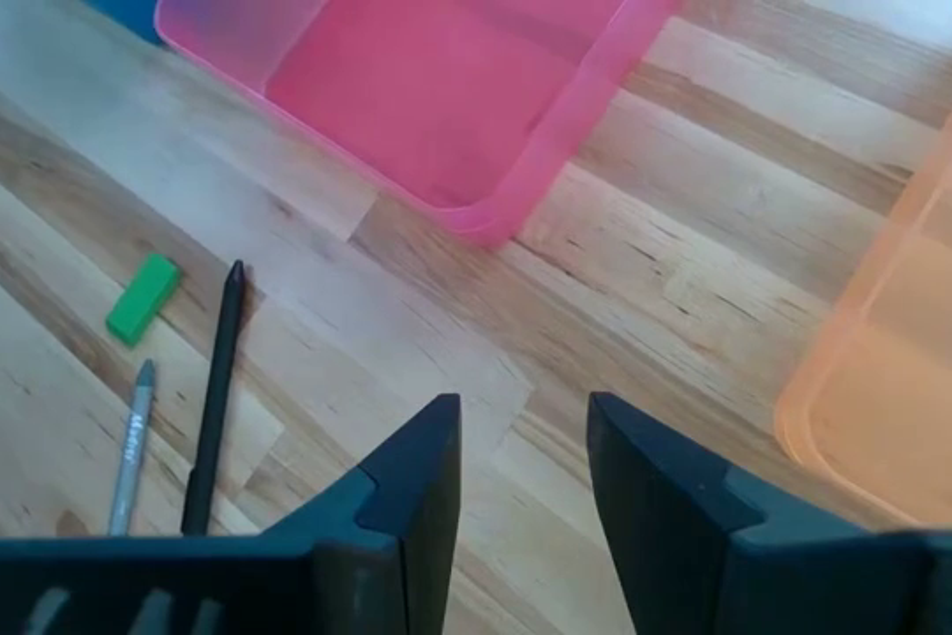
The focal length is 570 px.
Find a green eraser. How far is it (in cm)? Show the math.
Pixel: (143, 298)
Opposite edges: (119, 337), (169, 260)
Span in the image = √((169 − 119)² + (337 − 260)²) = 92 px
Real span ≈ 4.7 cm
Distance from the camera = focal length × real span ÷ span in the image = 570 × 4.7 ÷ 92 = 29.1 cm
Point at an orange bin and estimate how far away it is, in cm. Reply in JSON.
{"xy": [933, 336], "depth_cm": 22.4}
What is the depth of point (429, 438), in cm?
8.3
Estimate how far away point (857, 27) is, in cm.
25.5
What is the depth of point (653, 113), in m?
0.266
